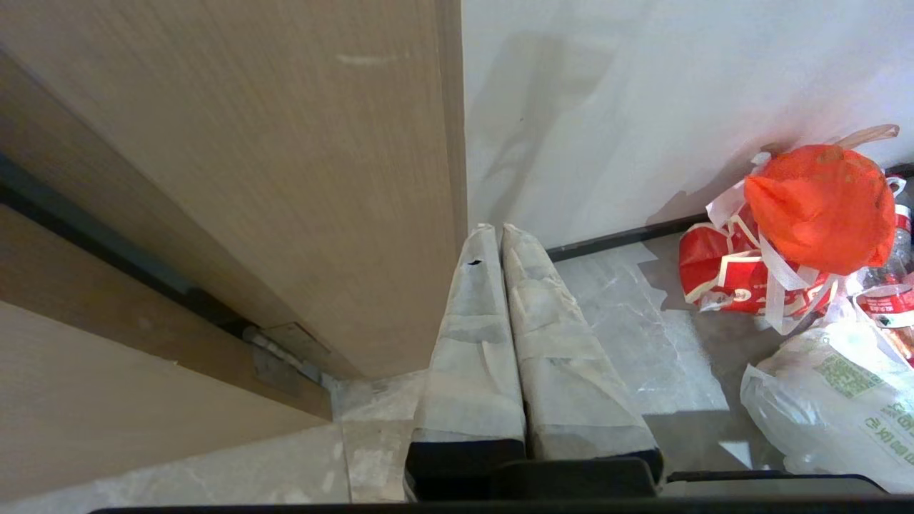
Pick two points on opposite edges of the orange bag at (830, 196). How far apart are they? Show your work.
True size ≈ 19.5 cm
Edges: (817, 145), (851, 272)
Size in pixels = sqrt((851 - 817)^2 + (272 - 145)^2) = 131 px
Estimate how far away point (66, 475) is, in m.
0.680
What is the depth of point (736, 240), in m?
0.732
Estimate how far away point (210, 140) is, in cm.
25.5
